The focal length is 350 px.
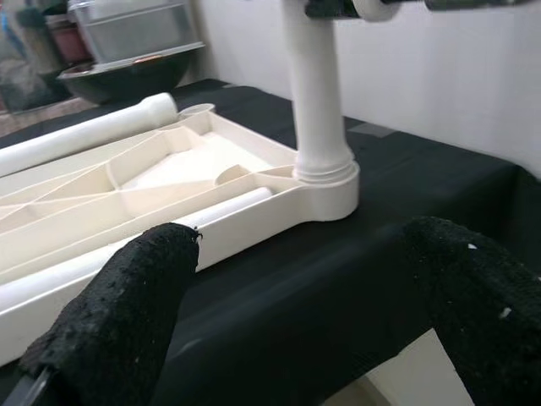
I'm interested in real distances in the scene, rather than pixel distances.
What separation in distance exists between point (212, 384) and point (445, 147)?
1.064ft

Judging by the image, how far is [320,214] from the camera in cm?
28.0

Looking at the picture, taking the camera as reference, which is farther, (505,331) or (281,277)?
(281,277)

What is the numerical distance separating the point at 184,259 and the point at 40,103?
1.24m

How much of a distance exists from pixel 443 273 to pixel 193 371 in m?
0.18

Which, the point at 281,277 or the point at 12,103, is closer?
the point at 281,277

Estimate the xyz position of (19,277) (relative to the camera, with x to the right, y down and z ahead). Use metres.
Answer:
(-0.174, 0.050, 0.234)

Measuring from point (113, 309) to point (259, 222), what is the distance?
201 millimetres

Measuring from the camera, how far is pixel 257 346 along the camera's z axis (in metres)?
0.22

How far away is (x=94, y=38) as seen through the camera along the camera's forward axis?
0.79 meters

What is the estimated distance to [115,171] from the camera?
1.340ft

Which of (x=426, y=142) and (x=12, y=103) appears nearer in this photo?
(x=426, y=142)

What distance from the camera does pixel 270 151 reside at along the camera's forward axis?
0.38 metres

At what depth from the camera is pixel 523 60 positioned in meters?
0.30

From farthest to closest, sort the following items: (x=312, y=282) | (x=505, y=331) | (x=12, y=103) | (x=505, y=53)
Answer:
(x=12, y=103) > (x=505, y=53) > (x=312, y=282) > (x=505, y=331)

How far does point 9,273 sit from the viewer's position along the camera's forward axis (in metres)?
0.24

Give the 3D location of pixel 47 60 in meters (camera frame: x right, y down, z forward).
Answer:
(-0.691, -0.441, 1.043)

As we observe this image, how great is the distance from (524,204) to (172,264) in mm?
347

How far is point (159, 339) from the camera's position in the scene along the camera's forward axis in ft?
0.24

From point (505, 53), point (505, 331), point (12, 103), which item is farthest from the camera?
point (12, 103)

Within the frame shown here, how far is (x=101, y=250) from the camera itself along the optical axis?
0.828 ft

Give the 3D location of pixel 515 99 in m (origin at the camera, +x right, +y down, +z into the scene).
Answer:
(0.220, -0.096, 0.313)

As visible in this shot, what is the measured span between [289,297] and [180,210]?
114 mm
